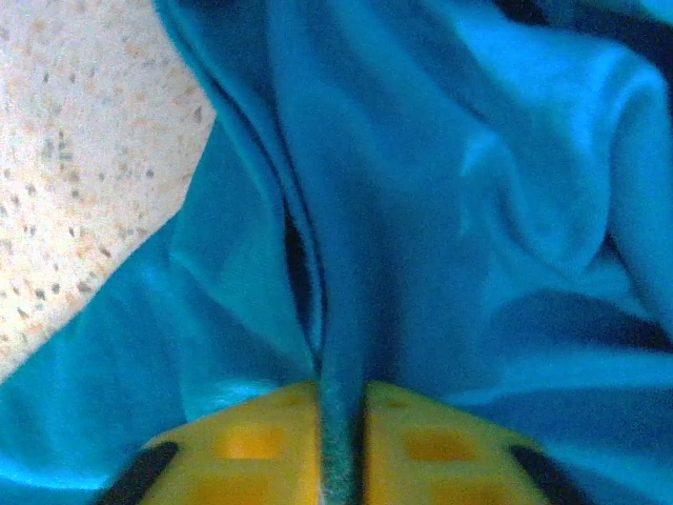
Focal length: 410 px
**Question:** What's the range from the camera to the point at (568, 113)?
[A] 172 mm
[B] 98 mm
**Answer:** [B] 98 mm

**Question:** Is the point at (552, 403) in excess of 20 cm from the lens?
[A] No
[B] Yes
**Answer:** [A] No

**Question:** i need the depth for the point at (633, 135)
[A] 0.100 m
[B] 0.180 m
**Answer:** [A] 0.100 m

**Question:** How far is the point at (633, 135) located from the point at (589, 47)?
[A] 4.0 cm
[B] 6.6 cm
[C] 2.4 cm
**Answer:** [C] 2.4 cm

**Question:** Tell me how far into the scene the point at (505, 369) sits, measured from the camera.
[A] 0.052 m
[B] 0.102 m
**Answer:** [B] 0.102 m

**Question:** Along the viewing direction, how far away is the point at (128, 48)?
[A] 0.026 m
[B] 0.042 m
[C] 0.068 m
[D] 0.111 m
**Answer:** [D] 0.111 m

